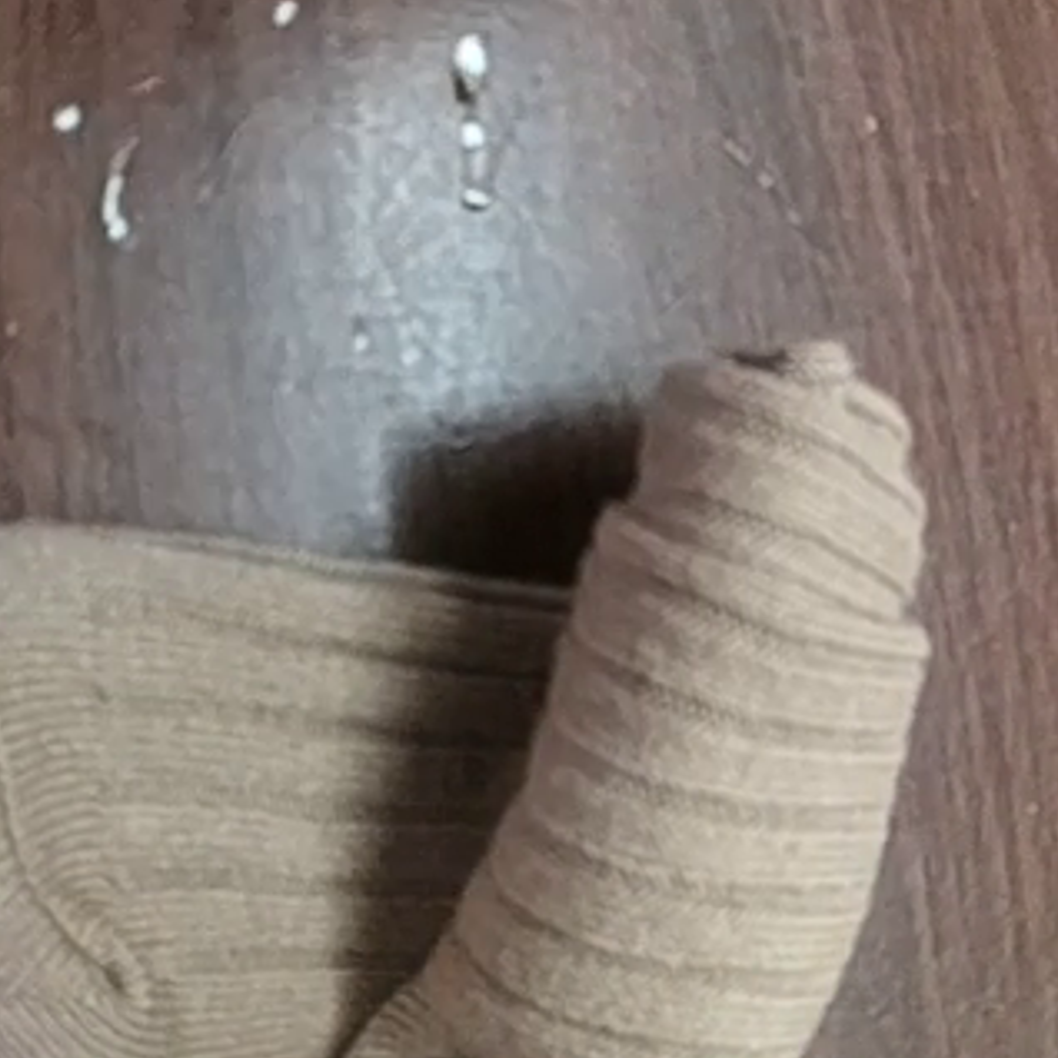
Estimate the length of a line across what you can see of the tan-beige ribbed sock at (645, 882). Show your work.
Physical size ≈ 2.8 cm
Endpoints: (505, 817), (840, 973)
Size in the image = √((840 - 505)² + (973 - 817)²) = 370 px
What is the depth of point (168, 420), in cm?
8.3
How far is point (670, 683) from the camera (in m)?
0.075
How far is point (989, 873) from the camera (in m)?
0.135
